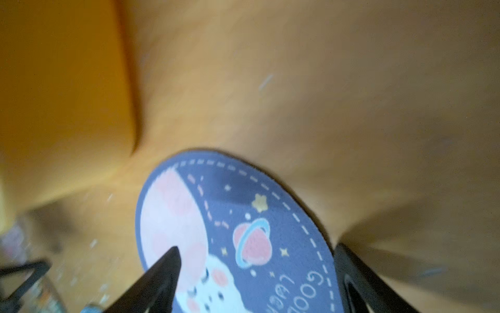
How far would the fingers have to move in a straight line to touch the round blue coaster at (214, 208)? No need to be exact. My estimate: 4 centimeters.
